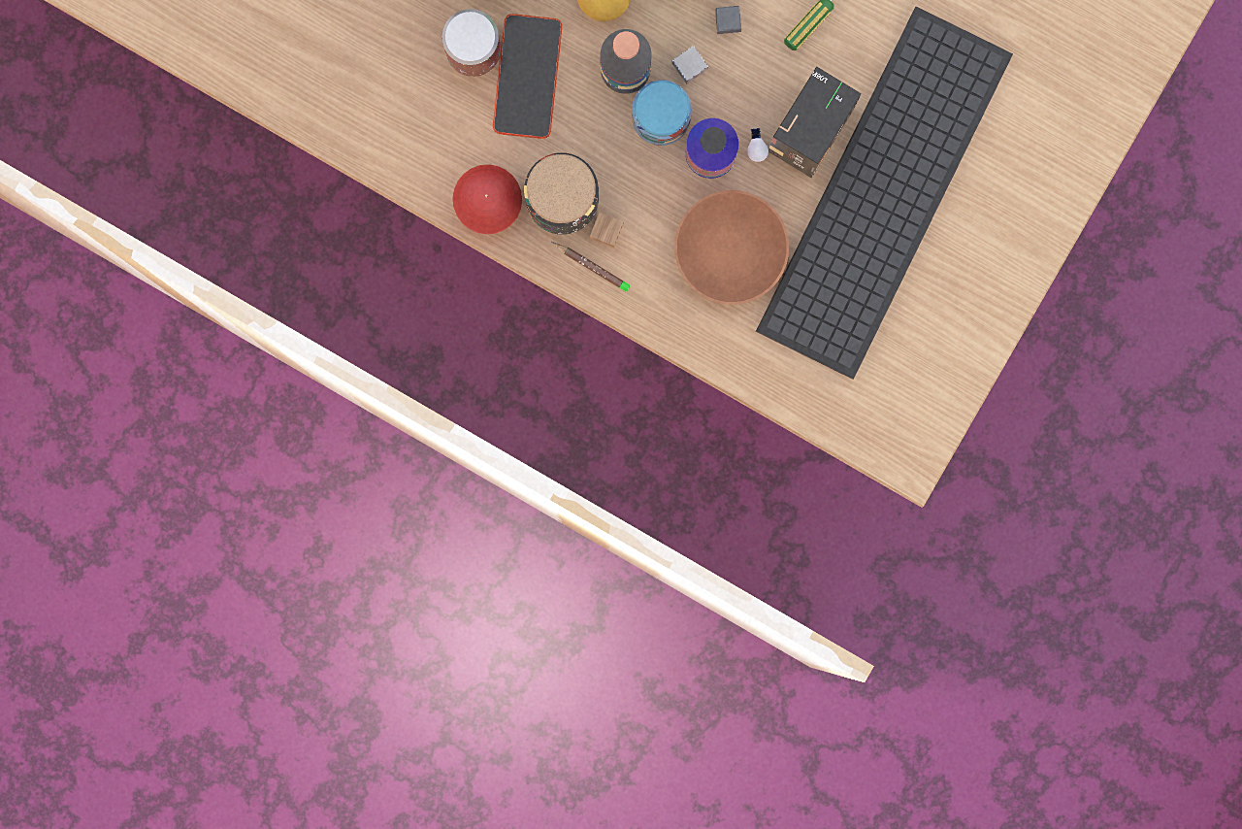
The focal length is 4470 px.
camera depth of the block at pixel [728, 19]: 5.32 meters
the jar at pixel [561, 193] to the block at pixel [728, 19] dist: 0.31 meters
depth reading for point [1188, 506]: 6.04 meters
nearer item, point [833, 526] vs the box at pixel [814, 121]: the box at pixel [814, 121]
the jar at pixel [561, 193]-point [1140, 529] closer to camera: the jar at pixel [561, 193]
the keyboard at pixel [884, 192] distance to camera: 5.33 meters
